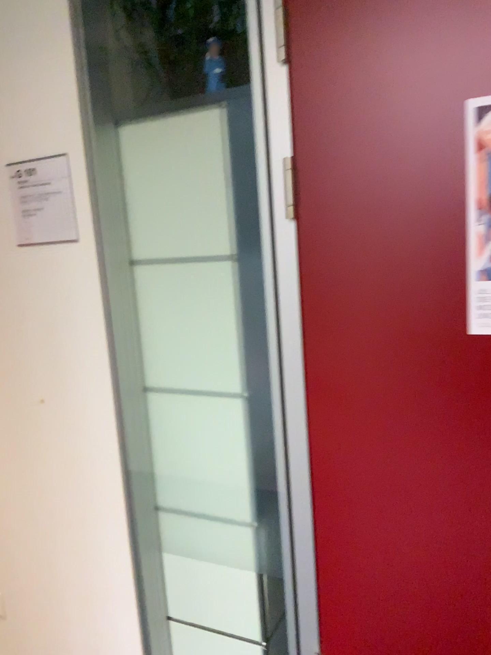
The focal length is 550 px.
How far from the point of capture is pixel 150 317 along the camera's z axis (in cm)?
147

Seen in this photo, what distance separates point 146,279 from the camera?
4.79 feet

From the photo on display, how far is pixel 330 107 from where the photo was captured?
1.07 m

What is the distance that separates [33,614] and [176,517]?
24.6 inches

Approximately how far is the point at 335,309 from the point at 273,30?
56cm

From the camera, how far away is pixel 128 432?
4.83 feet

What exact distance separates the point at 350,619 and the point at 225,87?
129 cm

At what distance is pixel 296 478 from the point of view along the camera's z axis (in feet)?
4.04

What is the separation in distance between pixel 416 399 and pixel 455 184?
0.42 meters

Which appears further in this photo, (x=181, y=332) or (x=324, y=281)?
(x=181, y=332)

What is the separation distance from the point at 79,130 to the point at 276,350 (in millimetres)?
719

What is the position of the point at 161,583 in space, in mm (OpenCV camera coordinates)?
(-245, 772, 1608)

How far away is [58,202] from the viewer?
1.40m

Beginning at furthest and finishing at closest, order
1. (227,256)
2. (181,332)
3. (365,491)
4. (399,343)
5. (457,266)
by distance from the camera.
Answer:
1. (181,332)
2. (227,256)
3. (365,491)
4. (399,343)
5. (457,266)

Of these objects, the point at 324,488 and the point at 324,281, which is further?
the point at 324,488

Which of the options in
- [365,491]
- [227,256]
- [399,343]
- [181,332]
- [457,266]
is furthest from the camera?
[181,332]

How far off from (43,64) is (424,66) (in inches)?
36.1

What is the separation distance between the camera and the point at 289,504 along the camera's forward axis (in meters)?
1.25

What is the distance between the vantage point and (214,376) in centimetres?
142

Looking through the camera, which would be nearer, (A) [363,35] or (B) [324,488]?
(A) [363,35]

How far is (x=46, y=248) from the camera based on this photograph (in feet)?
4.75

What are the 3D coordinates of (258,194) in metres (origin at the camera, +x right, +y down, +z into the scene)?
(0.03, -0.28, 1.21)

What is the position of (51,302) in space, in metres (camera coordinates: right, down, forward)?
(-0.52, -0.05, 1.48)
